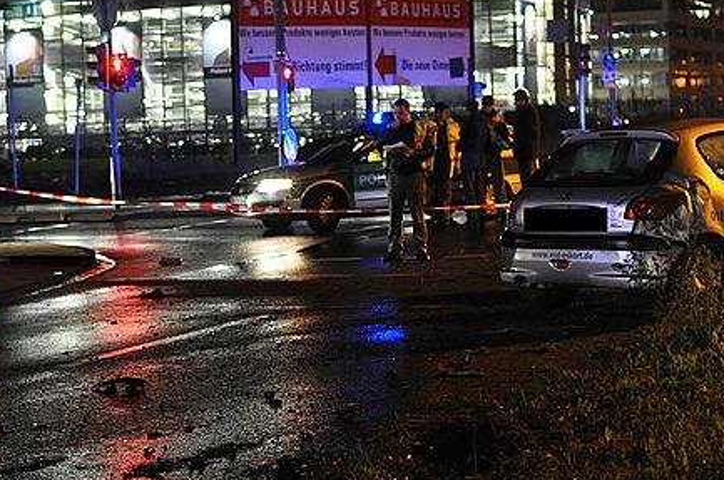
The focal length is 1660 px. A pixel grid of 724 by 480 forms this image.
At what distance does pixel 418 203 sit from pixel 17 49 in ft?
178

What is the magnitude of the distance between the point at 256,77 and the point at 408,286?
42.6 metres

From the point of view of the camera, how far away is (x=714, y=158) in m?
13.4

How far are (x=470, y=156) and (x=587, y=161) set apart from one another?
999 centimetres

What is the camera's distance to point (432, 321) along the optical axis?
1340cm

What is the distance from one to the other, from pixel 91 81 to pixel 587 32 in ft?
59.9

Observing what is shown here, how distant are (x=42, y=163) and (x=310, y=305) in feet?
140

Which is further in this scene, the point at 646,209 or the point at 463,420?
the point at 646,209

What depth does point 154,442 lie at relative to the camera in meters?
8.73

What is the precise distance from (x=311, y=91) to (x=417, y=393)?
202 ft

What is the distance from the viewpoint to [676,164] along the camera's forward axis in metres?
13.1

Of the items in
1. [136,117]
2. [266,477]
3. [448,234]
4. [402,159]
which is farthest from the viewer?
[136,117]

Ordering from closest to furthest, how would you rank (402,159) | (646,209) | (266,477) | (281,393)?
(266,477) → (281,393) → (646,209) → (402,159)

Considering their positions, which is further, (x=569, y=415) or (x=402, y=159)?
(x=402, y=159)

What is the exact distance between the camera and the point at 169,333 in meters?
13.1

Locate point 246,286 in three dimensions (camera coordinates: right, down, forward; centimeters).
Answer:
(-116, 47, 1666)

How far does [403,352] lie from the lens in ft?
38.5

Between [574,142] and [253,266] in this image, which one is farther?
[253,266]

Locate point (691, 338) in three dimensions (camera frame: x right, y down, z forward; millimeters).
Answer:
(1958, 589, 10080)

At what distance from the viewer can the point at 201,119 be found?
232ft

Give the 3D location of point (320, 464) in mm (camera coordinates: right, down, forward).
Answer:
(-199, 1069, 7928)

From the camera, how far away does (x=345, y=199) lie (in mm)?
24182

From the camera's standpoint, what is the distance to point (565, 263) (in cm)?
1331
